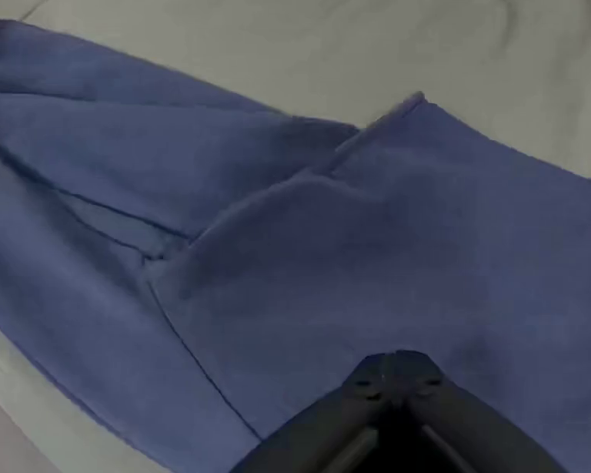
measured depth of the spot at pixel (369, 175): 19.1 centimeters
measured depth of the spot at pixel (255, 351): 18.5 centimeters
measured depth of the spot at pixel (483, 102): 19.7 centimeters
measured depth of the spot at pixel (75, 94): 25.3 centimeters
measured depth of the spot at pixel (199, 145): 20.7 centimeters
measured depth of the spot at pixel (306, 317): 17.8 centimeters
